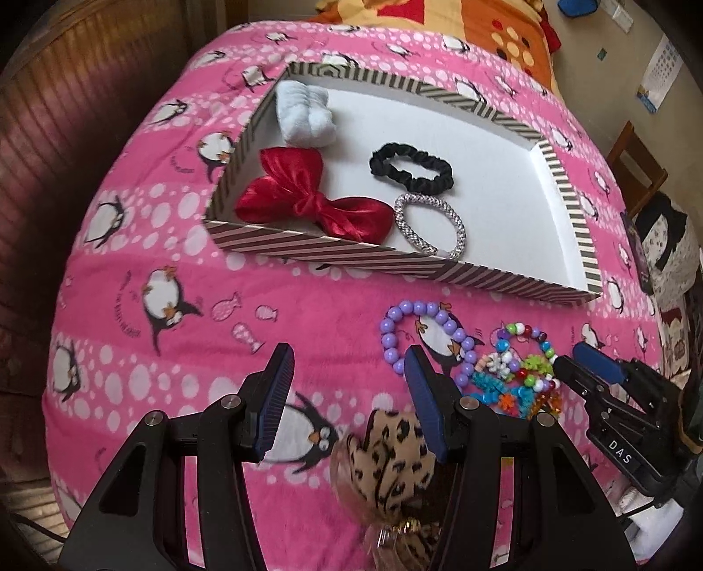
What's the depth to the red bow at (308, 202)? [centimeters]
16.4 cm

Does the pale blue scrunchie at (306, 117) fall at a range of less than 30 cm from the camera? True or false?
true

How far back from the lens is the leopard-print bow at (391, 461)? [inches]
4.5 in

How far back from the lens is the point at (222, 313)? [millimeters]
158 mm

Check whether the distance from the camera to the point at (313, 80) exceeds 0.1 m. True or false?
true

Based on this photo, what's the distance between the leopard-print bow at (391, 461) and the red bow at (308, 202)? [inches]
6.2 in

